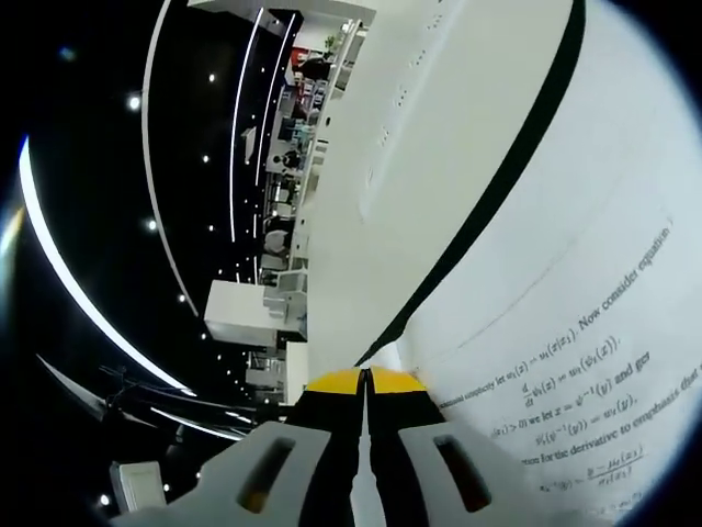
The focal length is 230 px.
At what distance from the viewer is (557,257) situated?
40mm

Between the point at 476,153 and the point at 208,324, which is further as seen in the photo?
the point at 208,324

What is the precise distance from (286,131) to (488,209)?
573.2 cm

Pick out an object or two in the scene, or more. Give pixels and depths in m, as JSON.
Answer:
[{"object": "printed page", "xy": [548, 331], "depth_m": 0.039}, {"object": "power strip", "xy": [384, 132], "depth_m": 0.196}]

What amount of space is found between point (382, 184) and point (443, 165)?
87 millimetres

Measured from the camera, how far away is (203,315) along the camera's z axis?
3.78m

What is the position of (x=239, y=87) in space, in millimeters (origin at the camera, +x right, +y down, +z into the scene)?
(-2456, -3681, 3133)

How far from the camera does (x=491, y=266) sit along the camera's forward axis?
61 millimetres

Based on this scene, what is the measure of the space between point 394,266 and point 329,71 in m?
4.43

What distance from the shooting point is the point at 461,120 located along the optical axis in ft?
0.30

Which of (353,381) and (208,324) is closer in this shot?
(353,381)

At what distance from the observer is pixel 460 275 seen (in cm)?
7.6

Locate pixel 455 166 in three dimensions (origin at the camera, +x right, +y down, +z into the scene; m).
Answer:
(0.045, -0.049, 0.096)

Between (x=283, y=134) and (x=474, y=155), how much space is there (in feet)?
18.84

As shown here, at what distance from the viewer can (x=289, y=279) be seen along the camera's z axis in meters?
3.12

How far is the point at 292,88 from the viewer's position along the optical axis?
347.8 cm

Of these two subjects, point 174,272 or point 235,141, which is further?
point 235,141

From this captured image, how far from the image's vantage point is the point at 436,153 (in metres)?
0.11
